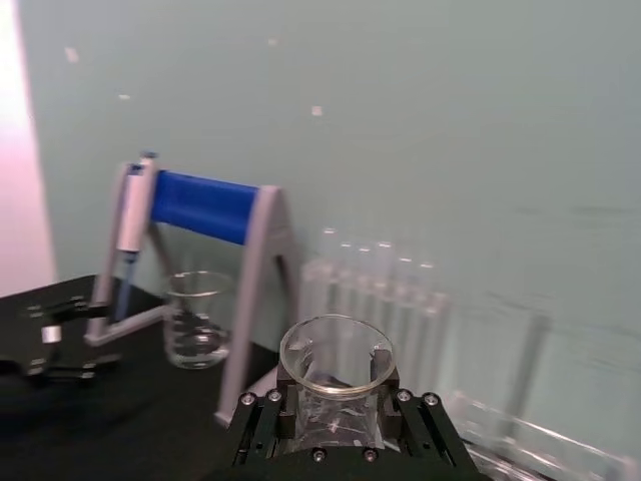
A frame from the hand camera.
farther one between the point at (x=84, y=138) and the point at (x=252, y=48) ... the point at (x=84, y=138)
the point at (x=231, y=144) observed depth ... 578 millimeters
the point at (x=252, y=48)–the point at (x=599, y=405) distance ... 564 millimeters
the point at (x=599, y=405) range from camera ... 373 millimeters
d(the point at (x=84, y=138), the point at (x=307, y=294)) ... 642 millimeters
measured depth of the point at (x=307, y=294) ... 461 millimeters
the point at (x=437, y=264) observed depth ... 437 millimeters
